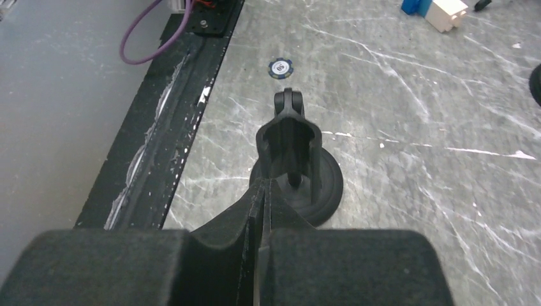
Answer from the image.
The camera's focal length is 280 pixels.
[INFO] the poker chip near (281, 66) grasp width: 3.8 cm
